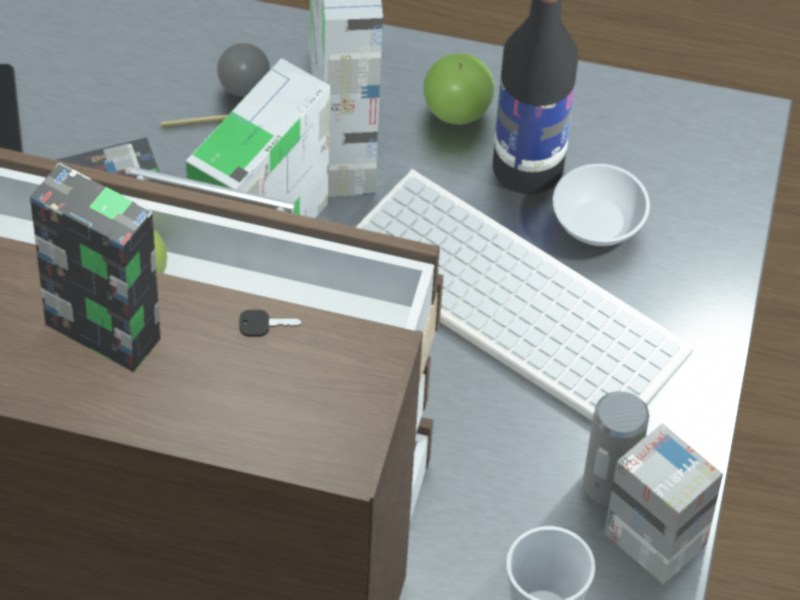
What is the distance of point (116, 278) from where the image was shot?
2.33 metres

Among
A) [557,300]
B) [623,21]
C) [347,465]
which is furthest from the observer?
[623,21]

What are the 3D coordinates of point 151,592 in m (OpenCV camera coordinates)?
(-0.220, 0.259, 2.600)

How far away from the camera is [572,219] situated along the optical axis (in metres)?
3.06

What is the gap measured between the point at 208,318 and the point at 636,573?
0.58 m

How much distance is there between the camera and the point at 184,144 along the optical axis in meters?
3.10

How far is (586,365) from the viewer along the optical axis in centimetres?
294.1

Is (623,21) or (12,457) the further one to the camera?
(623,21)

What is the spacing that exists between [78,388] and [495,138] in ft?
2.51

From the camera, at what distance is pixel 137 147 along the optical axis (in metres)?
3.05

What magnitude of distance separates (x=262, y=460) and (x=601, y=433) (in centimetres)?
48.4

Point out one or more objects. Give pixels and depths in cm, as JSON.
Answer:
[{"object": "bowl", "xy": [601, 204], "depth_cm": 307.0}, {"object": "can", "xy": [612, 440], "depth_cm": 276.8}]

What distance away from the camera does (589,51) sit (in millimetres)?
4076

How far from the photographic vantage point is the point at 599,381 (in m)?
2.93

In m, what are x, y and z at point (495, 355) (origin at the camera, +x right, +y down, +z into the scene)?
(0.096, 0.056, 2.958)

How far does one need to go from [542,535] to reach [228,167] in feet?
1.54

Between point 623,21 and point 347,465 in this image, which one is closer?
point 347,465

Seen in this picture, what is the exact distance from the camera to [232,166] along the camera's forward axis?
9.315ft
